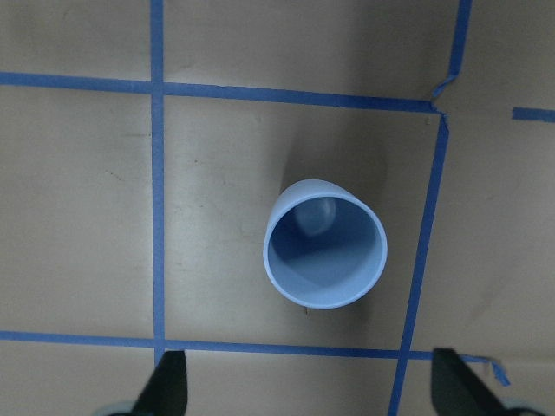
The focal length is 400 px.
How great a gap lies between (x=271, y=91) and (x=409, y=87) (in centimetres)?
11.3

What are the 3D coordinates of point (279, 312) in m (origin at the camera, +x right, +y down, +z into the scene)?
(-0.002, 0.100, 0.384)

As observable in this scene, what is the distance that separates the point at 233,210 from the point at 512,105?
252 mm

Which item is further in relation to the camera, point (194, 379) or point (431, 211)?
point (194, 379)

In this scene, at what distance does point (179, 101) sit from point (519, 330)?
1.265ft

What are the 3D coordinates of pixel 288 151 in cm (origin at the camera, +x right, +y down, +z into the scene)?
(0.6, -4.8, 34.1)

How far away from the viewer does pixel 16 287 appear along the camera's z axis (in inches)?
14.54

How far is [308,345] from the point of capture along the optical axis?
39.4 centimetres

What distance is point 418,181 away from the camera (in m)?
0.351

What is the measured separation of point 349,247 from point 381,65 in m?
0.149

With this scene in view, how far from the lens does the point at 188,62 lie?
0.320 metres

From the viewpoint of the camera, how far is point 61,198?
0.347 m

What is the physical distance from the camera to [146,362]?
1.296 ft

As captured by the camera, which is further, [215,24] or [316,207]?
[316,207]

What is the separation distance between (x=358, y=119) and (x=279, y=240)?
12.1 centimetres

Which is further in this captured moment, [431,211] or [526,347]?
[526,347]

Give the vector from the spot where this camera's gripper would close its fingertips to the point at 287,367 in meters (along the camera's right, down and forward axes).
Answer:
(-0.006, 0.102, 0.240)

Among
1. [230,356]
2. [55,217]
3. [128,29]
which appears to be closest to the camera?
[128,29]

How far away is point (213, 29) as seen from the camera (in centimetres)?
31.3

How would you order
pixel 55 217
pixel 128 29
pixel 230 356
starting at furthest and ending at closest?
pixel 230 356, pixel 55 217, pixel 128 29

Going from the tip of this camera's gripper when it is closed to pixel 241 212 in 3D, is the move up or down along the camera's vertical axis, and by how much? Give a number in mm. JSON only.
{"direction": "up", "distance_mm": 54}

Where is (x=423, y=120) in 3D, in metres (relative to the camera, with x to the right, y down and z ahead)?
(0.119, -0.073, 0.336)

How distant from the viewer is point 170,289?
14.72 inches

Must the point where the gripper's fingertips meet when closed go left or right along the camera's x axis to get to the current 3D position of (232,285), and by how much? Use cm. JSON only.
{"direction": "left", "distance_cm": 5.7}

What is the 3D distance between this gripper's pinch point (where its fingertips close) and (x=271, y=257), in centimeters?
11.8

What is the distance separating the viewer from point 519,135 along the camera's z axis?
1.120 ft

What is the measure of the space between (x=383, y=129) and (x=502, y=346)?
0.252 meters
